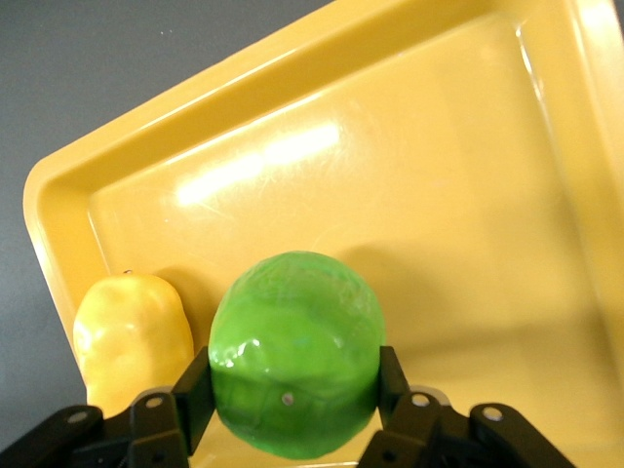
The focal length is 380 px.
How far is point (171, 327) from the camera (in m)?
0.21
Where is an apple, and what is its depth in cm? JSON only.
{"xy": [295, 366], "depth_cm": 12.6}
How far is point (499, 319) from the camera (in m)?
0.19
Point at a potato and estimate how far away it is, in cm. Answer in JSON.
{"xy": [133, 336], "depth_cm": 19.7}
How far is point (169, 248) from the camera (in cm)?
24.4
